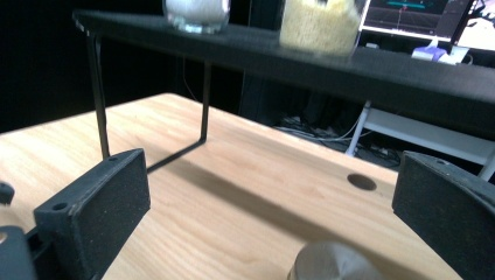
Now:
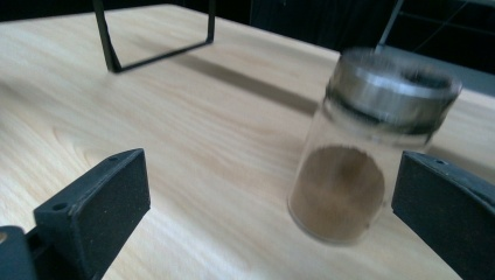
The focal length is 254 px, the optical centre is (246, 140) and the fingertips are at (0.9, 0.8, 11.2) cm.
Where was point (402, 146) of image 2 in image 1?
out of view
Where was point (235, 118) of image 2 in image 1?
[221, 243]
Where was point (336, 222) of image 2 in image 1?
out of view
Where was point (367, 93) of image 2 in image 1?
out of view
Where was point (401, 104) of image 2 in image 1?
out of view
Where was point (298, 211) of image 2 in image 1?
out of view
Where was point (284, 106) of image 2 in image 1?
[267, 224]
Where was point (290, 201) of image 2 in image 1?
out of view
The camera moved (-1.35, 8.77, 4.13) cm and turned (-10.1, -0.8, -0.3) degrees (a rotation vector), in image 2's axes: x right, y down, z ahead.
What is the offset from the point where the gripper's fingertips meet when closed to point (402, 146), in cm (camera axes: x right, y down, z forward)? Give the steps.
In image 1: out of view, so can't triangulate
Estimated depth ~ 11.3 cm
Right of the camera = (x - centre x) * depth / focal length = (402 - 246) * 11.3 / 254 = 6.9 cm
Down from the camera = (y - centre y) * depth / focal length = (146 - 140) * 11.3 / 254 = 0.3 cm
Offset = (right, down, depth) - fingertips = (6.9, 0.3, 11.3) - (0.9, 0.8, 11.2) = (6.0, -0.5, 0.1) cm
Between the fingers? no
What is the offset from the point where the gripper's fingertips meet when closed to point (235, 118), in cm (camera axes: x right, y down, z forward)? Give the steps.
In image 1: (221, 243)
Lens distortion: small
Without the rotation = (221, 243) rotated by (10.1, 0.8, 0.3) degrees = (225, 194)
Parallax in y = 194 - 118 = 76 px
Pixels from centre = 194 - 140 = 54 px
Depth = (focal length * move down - pixels from centre * move ahead) / parallax = (254 * 8.77 - 54 * 4.13) / 76 = (2227.58 - 223.02) / 76 = 2004.56 / 76 = 26.4 cm
Right of the camera = (x - centre x) * depth / focal length = (235 - 246) * 26.4 / 254 = -1.1 cm
Down from the camera = (y - centre y) * depth / focal length = (118 - 140) * 26.4 / 254 = -2.3 cm
Offset = (right, down, depth) - fingertips = (-1.1, -2.3, 26.4) - (0.9, 0.8, 11.2) = (-2.0, -3.1, 15.2) cm
Between the fingers? no
